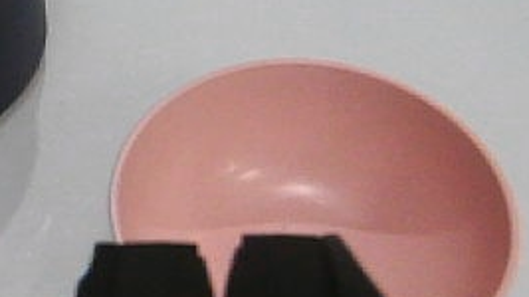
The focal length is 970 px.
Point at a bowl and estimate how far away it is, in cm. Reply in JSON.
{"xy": [284, 145], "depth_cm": 39.0}
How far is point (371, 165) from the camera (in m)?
0.382
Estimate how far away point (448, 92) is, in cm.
45.3
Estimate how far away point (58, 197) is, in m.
0.396
